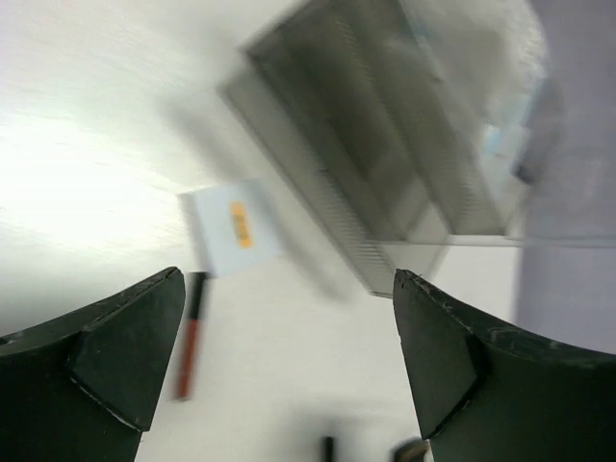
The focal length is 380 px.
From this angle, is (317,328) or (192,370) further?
(317,328)

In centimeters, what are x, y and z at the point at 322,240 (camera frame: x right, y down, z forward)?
(2.4, 0.6, 40.9)

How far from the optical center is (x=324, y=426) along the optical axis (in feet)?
1.332

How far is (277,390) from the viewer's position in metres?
0.368

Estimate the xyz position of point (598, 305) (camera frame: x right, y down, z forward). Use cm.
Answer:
(51.6, 12.3, 64.8)

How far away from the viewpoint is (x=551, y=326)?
68.9cm

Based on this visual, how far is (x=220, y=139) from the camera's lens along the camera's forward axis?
0.334 metres

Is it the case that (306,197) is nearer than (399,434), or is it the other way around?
(306,197)

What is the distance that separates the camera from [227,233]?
1.090 feet

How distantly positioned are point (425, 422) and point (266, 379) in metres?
0.278

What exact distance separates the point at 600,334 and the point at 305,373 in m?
0.560

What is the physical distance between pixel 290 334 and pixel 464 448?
0.998 feet

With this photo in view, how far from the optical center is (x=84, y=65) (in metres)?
0.267

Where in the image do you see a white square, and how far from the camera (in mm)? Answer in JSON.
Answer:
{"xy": [234, 226], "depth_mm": 337}

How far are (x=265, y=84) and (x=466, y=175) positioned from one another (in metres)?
0.204

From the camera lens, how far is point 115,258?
278mm

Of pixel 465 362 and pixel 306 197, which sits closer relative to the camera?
pixel 465 362

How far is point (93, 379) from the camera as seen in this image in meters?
0.083

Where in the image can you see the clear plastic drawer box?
[385, 164]
